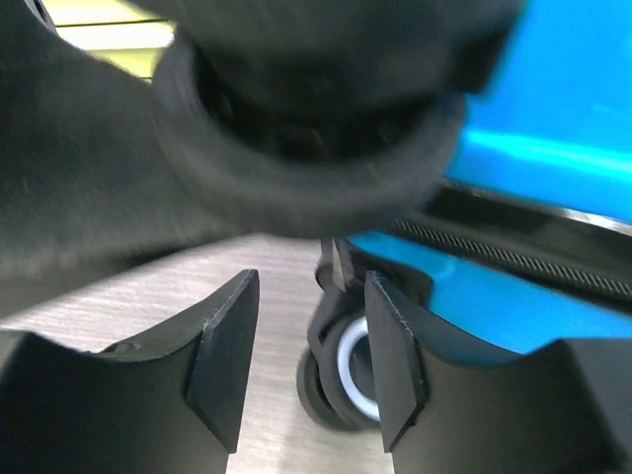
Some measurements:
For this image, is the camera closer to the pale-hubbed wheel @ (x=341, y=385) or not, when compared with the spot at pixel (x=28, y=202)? No
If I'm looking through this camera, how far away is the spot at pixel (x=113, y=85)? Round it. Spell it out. Eight centimetres
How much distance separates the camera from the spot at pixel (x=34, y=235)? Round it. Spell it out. Six centimetres
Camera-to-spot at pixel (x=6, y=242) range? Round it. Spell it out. Six centimetres
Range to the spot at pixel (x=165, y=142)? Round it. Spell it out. Six centimetres
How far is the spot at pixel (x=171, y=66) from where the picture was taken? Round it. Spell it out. Six centimetres
